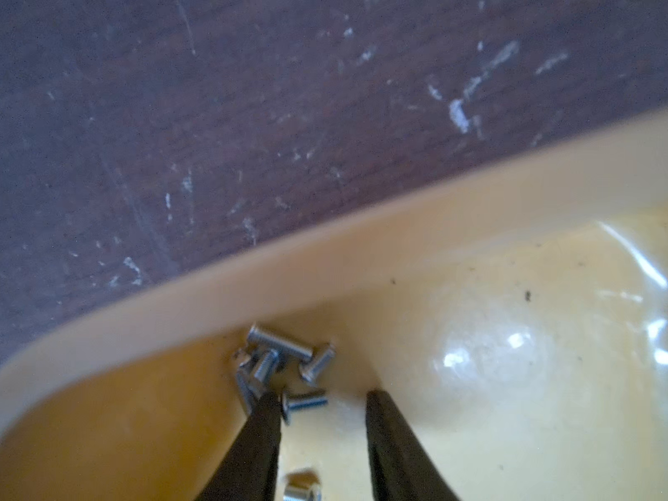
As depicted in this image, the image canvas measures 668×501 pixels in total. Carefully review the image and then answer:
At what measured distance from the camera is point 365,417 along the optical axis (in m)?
0.099

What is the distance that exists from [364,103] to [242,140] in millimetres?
39

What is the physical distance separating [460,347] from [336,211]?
55 millimetres

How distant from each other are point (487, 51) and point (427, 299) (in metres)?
0.066

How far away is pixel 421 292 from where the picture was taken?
88 mm

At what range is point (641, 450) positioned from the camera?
9.2 cm

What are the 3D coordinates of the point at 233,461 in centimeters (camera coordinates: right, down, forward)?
(-2.3, 4.5, 6.4)

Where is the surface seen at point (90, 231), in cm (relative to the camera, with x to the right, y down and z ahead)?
(-8.9, -0.7, 9.7)

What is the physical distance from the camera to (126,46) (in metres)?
0.083

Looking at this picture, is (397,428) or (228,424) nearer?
(397,428)

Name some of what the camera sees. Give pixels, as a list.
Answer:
- storage box [348, 264]

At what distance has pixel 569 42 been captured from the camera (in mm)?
76

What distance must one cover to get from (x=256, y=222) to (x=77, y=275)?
7.4cm

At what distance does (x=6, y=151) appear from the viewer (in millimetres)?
93

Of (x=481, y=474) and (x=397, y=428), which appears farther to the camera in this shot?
(x=481, y=474)

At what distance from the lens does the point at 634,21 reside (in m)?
0.074

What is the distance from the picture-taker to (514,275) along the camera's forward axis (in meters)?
0.085
